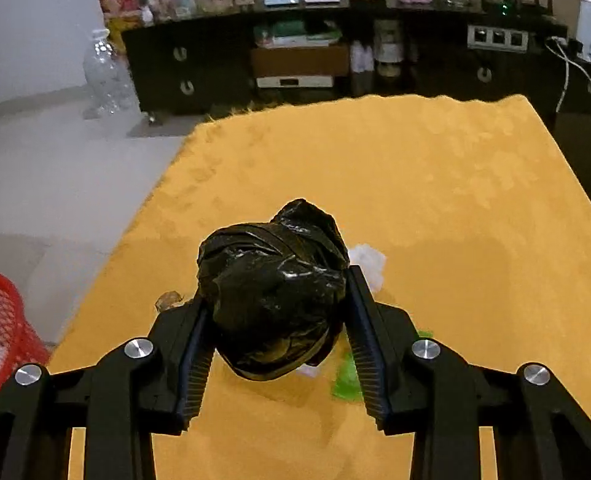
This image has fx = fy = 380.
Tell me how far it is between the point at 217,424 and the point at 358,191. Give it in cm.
Around 28.0 centimetres, point to point.
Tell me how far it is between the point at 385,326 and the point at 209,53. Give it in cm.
Around 139.3 centimetres, point to point.
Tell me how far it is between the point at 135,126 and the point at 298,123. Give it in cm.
Around 125.6 centimetres, point to point.
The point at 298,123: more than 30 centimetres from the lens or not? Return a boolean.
True
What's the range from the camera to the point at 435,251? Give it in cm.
That's 33.3 centimetres.
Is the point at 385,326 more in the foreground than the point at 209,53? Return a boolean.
True
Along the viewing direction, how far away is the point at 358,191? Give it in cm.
Its depth is about 41.0 centimetres.
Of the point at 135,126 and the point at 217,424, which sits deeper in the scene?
Probably the point at 135,126.
